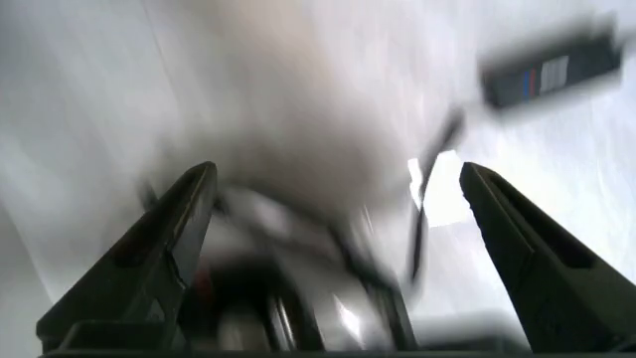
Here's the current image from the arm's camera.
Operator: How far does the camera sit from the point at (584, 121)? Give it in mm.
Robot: Looking through the camera, the point at (584, 121) is about 571 millimetres away.
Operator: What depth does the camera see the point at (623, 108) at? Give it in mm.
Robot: In camera coordinates, the point at (623, 108) has a depth of 555 millimetres.
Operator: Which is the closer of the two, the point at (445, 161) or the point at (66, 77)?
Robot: Between the point at (445, 161) and the point at (66, 77), the one that comes first in depth is the point at (445, 161).
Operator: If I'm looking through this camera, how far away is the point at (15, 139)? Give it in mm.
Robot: Along the camera's viewing axis, the point at (15, 139) is 798 millimetres out.
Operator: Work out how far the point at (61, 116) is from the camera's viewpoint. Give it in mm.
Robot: Looking through the camera, the point at (61, 116) is about 765 millimetres away.
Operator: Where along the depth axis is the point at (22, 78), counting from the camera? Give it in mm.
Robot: The estimated depth of the point at (22, 78) from the camera is 759 millimetres.
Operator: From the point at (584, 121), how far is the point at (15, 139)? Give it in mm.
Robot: Straight-line distance, the point at (584, 121) to the point at (15, 139): 1242 millimetres.
